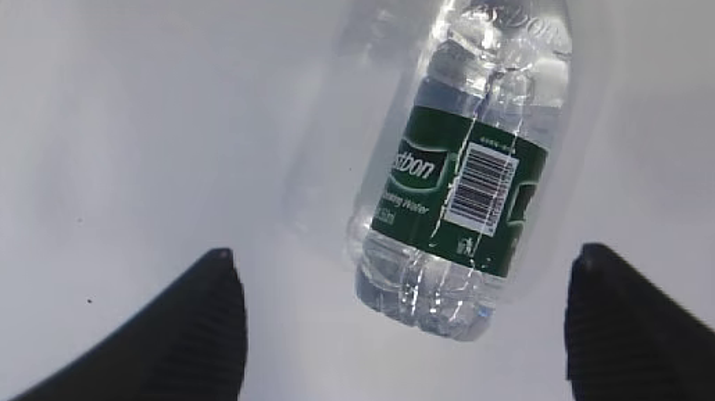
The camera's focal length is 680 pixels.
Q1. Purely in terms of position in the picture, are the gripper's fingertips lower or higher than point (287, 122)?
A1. lower

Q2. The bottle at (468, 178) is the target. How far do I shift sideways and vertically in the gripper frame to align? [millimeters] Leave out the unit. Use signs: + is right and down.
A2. 27, 52

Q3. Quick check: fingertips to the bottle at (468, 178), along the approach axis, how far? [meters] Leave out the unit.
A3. 0.125

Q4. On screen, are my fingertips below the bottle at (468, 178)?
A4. yes

